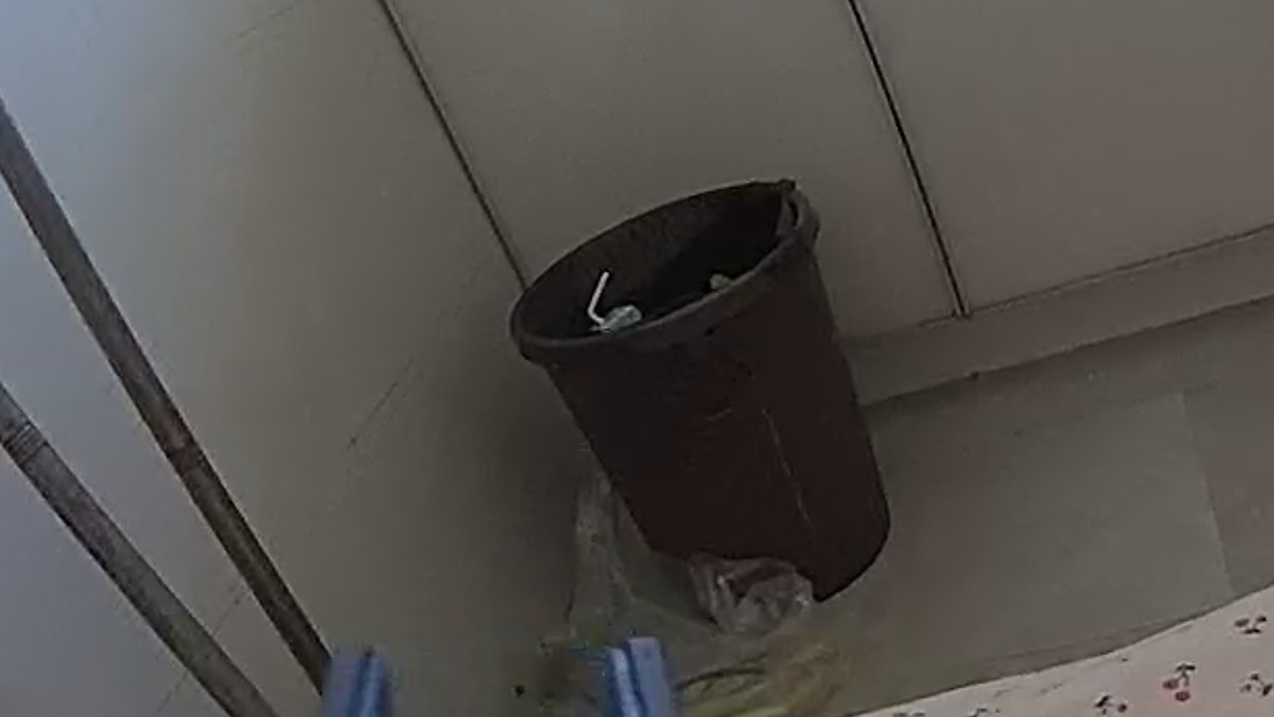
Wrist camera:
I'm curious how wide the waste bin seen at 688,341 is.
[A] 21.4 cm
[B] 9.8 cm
A
